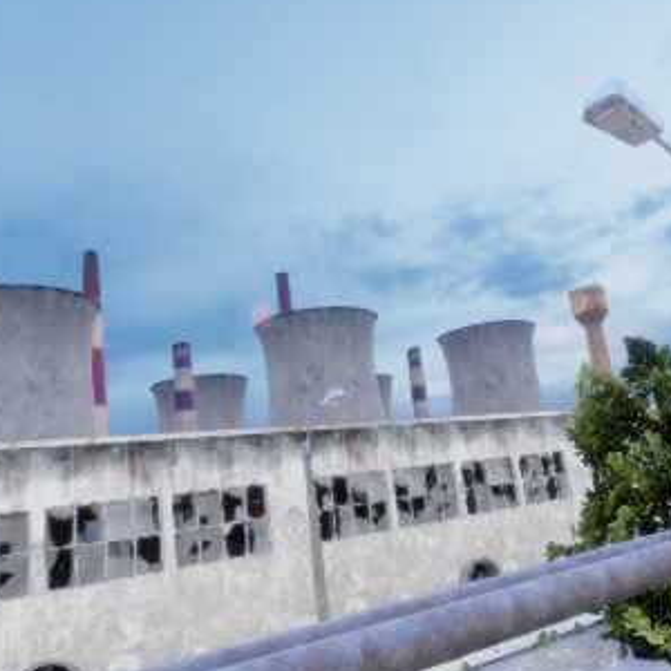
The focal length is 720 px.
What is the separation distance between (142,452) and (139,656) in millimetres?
6617

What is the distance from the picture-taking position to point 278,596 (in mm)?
27571

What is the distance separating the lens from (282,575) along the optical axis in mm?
27876

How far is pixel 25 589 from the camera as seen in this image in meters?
40.1

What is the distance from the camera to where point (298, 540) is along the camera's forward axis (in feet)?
93.8

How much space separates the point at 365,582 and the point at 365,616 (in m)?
22.1

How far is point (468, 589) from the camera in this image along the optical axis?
31.2 feet

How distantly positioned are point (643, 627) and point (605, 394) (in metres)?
4.84

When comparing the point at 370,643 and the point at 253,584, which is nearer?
the point at 370,643

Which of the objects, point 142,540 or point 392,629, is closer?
point 392,629

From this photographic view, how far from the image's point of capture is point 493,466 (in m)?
59.8

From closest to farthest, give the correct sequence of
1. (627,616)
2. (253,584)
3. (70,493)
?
(627,616) → (70,493) → (253,584)

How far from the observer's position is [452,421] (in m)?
34.0

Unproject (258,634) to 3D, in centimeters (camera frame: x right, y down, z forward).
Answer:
(-257, 1097, 2681)

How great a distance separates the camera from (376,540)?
30433 millimetres

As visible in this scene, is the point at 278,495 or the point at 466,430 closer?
the point at 278,495

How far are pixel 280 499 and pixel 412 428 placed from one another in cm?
748

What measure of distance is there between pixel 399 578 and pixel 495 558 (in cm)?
581

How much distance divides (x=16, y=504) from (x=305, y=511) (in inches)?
403

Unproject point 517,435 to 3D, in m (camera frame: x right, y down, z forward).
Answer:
(9.75, 5.35, 36.54)

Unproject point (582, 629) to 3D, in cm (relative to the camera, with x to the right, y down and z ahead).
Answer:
(1099, 1301, 3026)

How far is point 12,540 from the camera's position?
49.4 metres

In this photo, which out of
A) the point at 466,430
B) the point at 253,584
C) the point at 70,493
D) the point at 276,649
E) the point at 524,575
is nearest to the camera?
the point at 276,649
